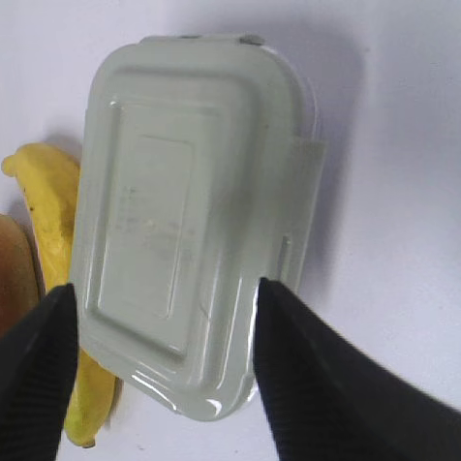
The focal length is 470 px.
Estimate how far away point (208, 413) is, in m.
0.179
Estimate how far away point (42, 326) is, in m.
0.093
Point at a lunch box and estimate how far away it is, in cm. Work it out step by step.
Location: (186, 214)
Opposite edges: (178, 412), (214, 35)
Span in the image = sqrt((214 - 178)**2 + (412 - 35)**2) = 379 px
True span ~ 14.4 cm
Distance from the camera = focal length * true span / span in the image = 470 * 14.4 / 379 = 17.9 cm
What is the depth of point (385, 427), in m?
0.063
